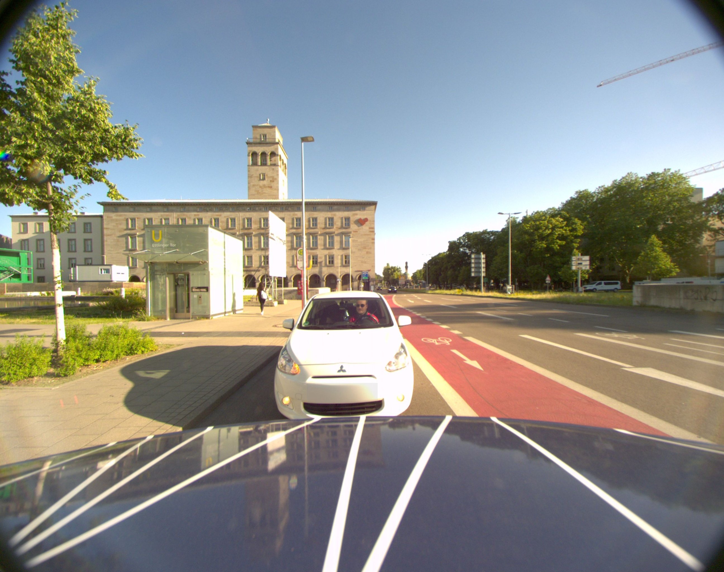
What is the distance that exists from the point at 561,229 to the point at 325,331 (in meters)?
59.4

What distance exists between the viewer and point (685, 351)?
18.5 feet

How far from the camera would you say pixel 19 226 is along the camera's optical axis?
57.9 metres

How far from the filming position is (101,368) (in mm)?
4822

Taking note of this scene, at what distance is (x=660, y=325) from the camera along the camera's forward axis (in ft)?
28.7

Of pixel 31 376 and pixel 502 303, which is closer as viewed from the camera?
pixel 31 376

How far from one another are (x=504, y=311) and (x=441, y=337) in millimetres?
8211

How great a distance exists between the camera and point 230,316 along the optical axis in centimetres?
1314

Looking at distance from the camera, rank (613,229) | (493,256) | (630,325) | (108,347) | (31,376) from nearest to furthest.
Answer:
1. (31,376)
2. (108,347)
3. (630,325)
4. (613,229)
5. (493,256)

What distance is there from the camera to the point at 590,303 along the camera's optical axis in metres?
14.9

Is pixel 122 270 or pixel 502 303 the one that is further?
pixel 122 270

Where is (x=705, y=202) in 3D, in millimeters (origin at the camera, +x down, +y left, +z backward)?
(-17367, -68748, -51153)

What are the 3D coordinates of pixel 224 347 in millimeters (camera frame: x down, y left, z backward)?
(1556, 3668, -6726)

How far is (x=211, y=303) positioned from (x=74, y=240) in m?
76.9

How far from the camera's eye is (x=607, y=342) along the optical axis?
6.72 meters

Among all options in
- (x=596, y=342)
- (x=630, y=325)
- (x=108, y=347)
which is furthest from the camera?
(x=630, y=325)

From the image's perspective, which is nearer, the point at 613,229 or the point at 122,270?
the point at 122,270

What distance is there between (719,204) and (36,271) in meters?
130

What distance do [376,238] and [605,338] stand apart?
5092 cm

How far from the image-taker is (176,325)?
1041cm

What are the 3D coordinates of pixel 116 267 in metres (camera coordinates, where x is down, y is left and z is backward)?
(-3.77, 43.52, -44.75)

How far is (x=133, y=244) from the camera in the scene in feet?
185

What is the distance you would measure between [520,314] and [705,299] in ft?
20.4
